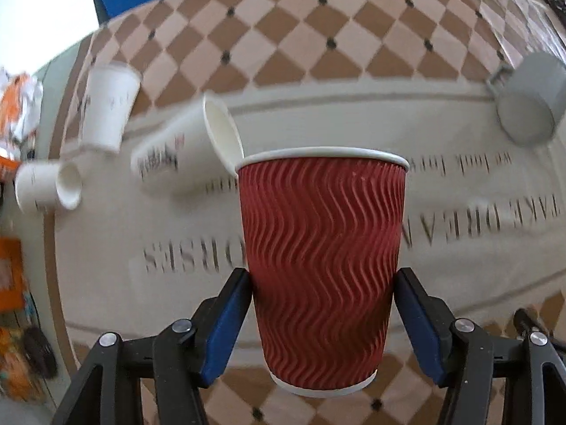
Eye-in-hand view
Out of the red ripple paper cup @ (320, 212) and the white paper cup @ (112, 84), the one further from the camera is the white paper cup.
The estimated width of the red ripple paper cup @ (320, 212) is 5.6 cm.
